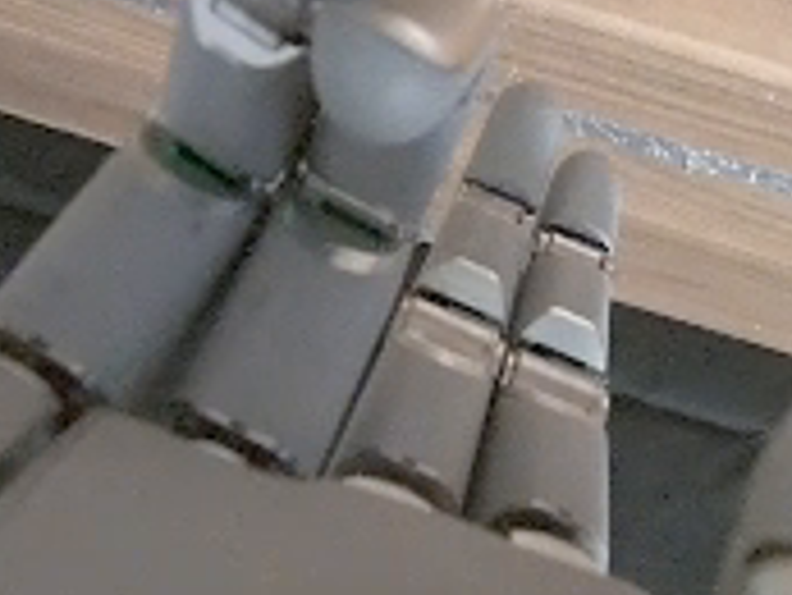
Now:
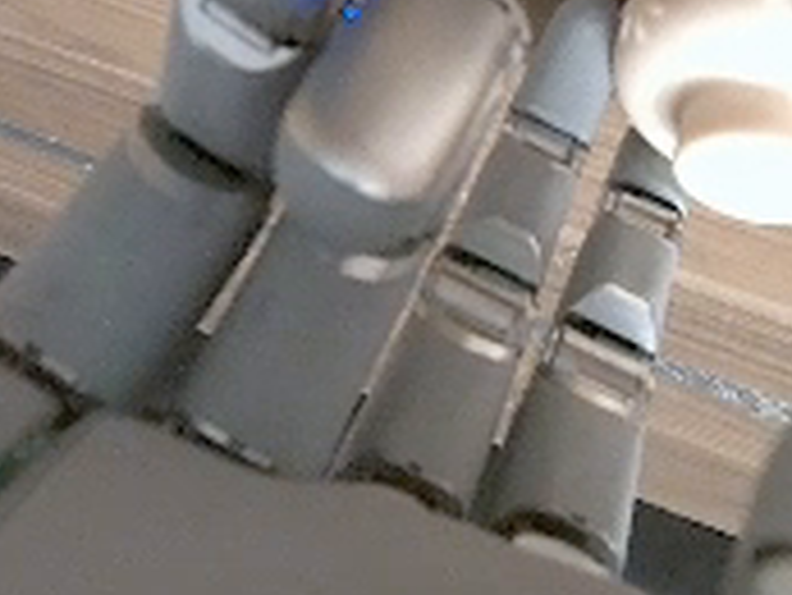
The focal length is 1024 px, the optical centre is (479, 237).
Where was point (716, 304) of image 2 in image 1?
[643, 49]
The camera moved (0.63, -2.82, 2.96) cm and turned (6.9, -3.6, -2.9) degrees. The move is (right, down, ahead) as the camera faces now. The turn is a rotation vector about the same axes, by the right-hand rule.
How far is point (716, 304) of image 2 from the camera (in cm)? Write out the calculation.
Same point in image 1: (643, 49)
Lens distortion: small, but non-square pixels can throw off triangulation
Estimated depth ≈ 27.0 cm
